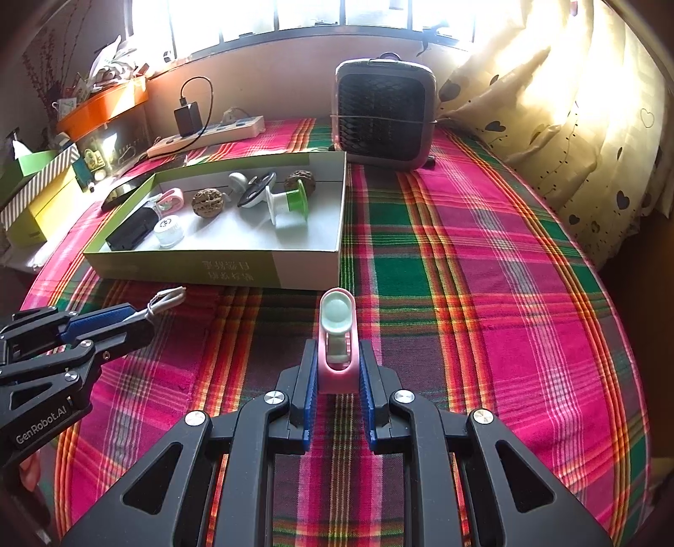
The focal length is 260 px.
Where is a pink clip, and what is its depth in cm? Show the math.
Location: (338, 329)
Endpoints: (318, 340), (358, 340)
Size in pixels = 358 - 318 = 40 px
Actual size: about 1.8 cm
Depth = focal length * actual size / size in pixels = 260 * 1.8 / 40 = 11.7 cm
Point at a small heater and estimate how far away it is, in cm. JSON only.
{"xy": [384, 97], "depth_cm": 21.7}
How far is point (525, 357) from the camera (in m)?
0.130
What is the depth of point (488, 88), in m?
0.313
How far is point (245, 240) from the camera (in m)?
0.203
